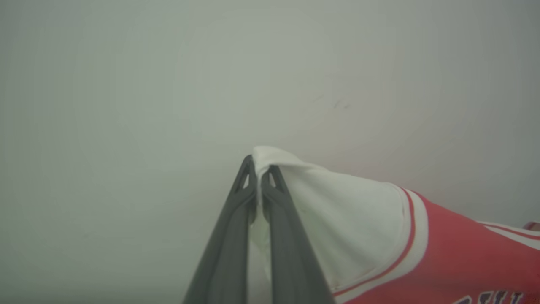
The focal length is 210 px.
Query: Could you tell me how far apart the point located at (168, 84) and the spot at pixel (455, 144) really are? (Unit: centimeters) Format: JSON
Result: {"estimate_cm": 38.2}
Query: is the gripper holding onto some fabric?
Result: yes, its two jaws are pinching a white part of the fabric.
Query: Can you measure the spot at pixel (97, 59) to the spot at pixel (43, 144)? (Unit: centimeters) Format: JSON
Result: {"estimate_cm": 13.8}
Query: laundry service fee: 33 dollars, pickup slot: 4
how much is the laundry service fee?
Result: the laundry service fee is 33 dollars.
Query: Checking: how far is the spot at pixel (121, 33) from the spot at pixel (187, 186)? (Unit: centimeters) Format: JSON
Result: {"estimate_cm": 19.4}
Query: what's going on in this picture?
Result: two dark gripper jaws are clamped on the white part of a red and white piece of clothing, with a plain pale surface behind it.
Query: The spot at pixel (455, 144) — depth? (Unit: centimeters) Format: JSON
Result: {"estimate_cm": 27.9}
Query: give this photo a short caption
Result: a gripper pinches the white edge of a red and white garment against a plain pale background.
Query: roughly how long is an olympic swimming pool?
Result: 50 metres
